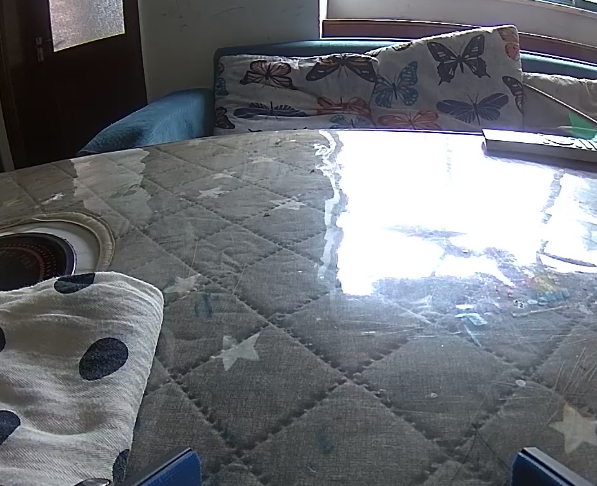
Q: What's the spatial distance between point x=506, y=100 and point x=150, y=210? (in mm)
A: About 1561 mm.
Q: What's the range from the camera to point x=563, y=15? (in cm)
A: About 221.3 cm.
